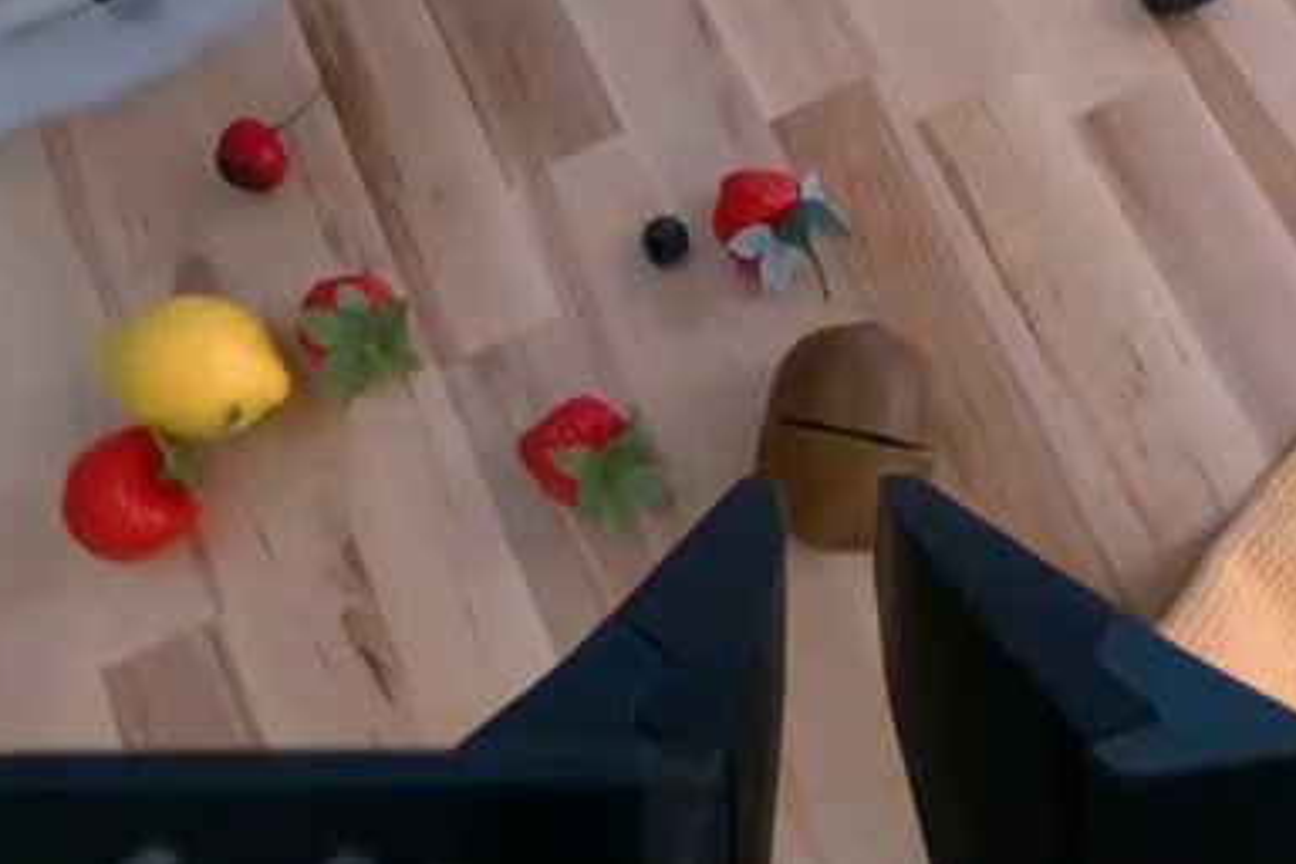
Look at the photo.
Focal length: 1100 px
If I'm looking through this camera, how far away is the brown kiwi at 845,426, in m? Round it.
0.30 metres
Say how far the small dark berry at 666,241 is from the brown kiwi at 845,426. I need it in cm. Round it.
9 centimetres
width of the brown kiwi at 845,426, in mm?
48 millimetres
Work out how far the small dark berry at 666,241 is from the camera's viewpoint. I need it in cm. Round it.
35 centimetres
